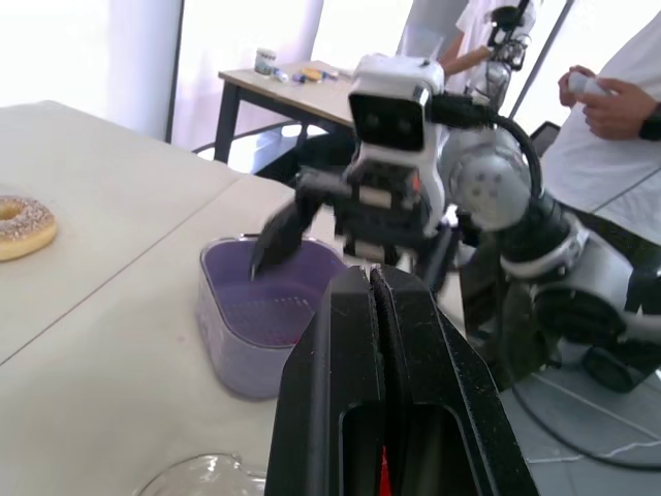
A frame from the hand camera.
How far off is the spot at <602, 172> from whoever took this picture (mm)? Number only.
=> 901
Calculate the distance from the spot at <50, 268> to the spot at <82, 246>. Report lengths in mm. Number only.
=> 45
I want to know how far the spot at <82, 246> is from the camera. Report lengths in mm. Number only.
=> 438
nearer the camera? the spot at <540, 212> or the spot at <338, 339>
=> spot at <338, 339>
